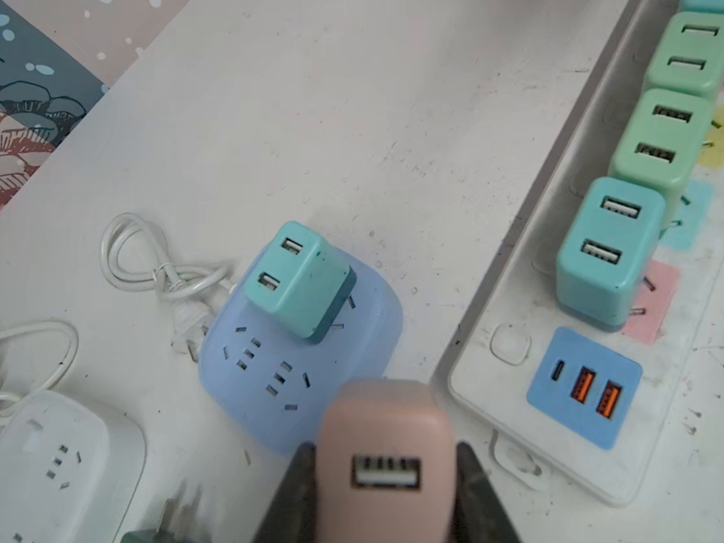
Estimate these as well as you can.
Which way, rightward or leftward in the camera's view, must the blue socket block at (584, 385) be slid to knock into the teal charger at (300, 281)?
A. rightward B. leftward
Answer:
B.
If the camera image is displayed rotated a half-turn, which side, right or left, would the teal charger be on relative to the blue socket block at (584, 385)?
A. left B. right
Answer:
B.
